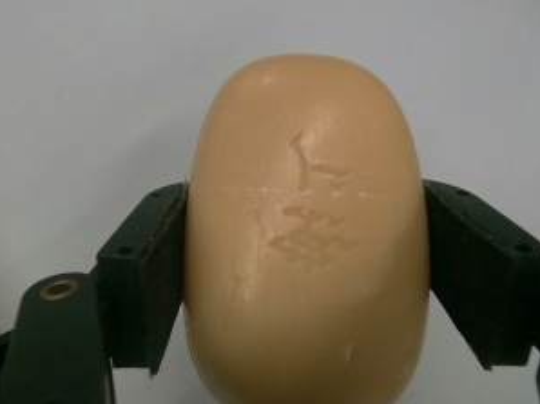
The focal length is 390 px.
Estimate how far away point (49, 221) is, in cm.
16.1
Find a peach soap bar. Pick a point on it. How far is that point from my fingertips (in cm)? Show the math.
Where the fingertips would meet: pixel (298, 212), depth ≈ 11.4 cm
Peach soap bar: pixel (308, 272), depth ≈ 7.4 cm
Ahead = object depth - fingertip depth = 7.4 - 11.4 = -4.0 cm
Right of the fingertips ≈ -0.1 cm
Down from the fingertips ≈ 0.9 cm
Total distance = √(ahead² + right² + down²) = √((-4.0)² + (-0.1)² + 0.9²) = 4.1 cm
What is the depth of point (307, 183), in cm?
7.8
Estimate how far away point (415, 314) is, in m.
0.08
